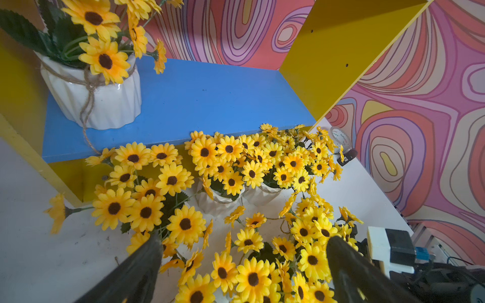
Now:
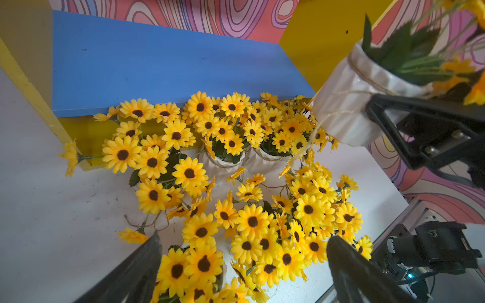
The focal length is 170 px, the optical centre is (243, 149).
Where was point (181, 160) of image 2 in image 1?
[177, 211]
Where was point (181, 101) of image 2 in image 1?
[179, 137]
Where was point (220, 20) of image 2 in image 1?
[221, 46]
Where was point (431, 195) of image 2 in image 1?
[435, 222]
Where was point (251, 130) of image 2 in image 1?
[250, 172]
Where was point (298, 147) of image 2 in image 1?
[300, 181]
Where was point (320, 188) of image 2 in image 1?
[322, 231]
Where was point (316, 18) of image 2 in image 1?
[316, 50]
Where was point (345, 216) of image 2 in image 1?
hidden
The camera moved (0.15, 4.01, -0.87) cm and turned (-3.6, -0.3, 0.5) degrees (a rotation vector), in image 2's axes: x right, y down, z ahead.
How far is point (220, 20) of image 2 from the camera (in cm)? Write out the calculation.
Match in image 1: (221, 46)
Lens distortion: small, but non-square pixels can throw off triangulation
Estimated depth ≈ 57.6 cm
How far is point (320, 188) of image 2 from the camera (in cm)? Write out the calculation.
Match in image 1: (322, 231)
Lens distortion: small
With the camera's turn undone = (322, 231) rotated by (3.6, 0.3, -0.5) degrees = (322, 218)
Parallax in y = 218 − 188 = 30 px
Pixels from centre = 218 − 149 = 69 px
Depth = (focal length × move down − pixels from centre × move ahead) ÷ parallax = (170 × 4.01 − 69 × (-0.87)) ÷ 30 = (681.7 − (-60.03)) ÷ 30 = 741.73 ÷ 30 = 24.7 cm
